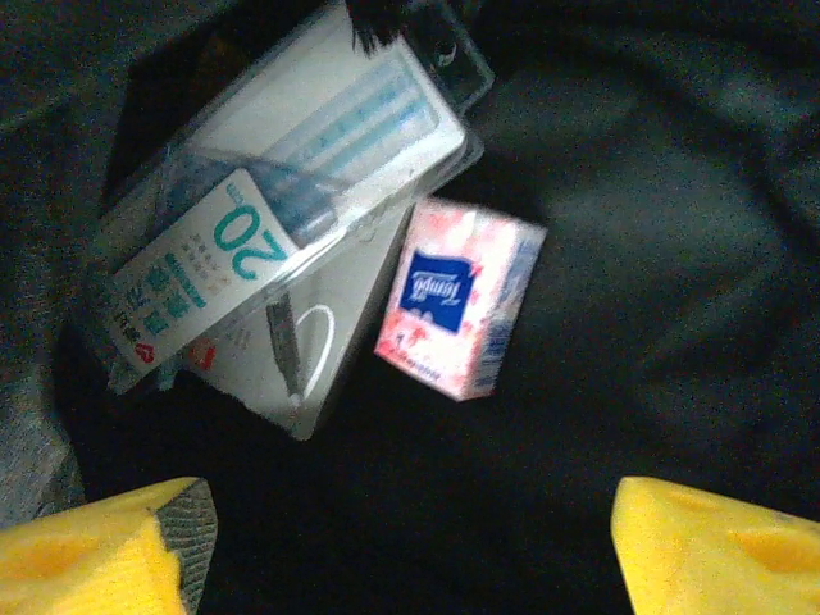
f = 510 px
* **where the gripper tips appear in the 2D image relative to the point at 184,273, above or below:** below
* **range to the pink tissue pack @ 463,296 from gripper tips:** 12.4 cm
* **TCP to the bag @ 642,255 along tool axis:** 11.2 cm
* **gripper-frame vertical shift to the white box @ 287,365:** down by 6.1 cm
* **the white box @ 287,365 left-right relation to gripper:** left
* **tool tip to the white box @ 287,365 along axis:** 14.7 cm
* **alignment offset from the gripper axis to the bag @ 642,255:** right by 8.8 cm; up by 0.9 cm
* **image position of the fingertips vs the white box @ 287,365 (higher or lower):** lower
